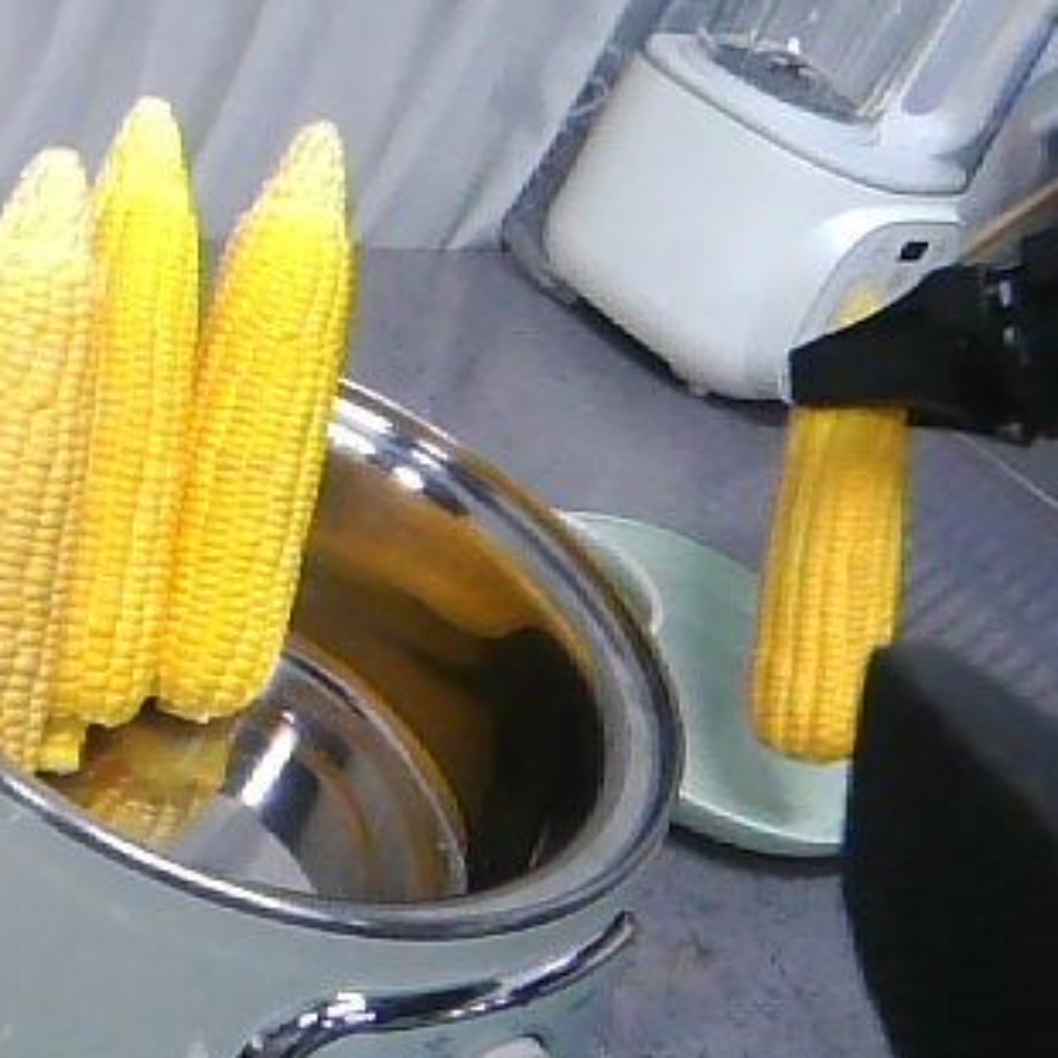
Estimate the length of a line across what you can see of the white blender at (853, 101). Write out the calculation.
Physical size ~ 20.8 cm
Endpoints: (671, 1), (973, 167)
Size in the image = sqrt((973 - 671)**2 + (167 - 1)**2) = 345 px
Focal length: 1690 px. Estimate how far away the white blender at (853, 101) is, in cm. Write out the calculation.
Distance = focal length * physical size / size in the image = 1690 * 20.8 / 345 = 101.9 cm
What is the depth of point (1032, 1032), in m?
0.093
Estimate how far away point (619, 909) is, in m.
0.409
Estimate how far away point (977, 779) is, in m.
0.098
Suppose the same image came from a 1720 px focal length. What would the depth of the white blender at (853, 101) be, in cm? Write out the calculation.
Distance = focal length * physical size / size in the image = 1720 * 20.8 / 345 = 103.7 cm
